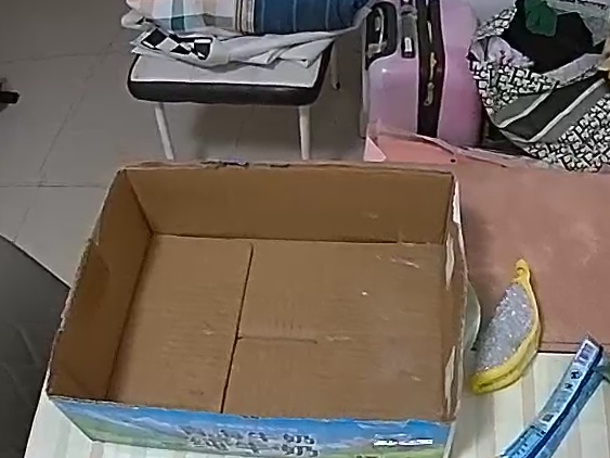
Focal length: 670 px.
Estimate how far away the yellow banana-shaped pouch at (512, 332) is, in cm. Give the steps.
Real span ≈ 11.6 cm
Edge pixels: (480, 394), (535, 291)
Apparent span = √((535 − 480)² + (394 − 291)²) = 117 px
Distance = focal length × real span / apparent span = 670 × 11.6 / 117 = 66.4 cm
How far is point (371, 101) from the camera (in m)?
1.335
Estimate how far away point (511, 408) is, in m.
0.633
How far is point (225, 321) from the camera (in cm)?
66.5
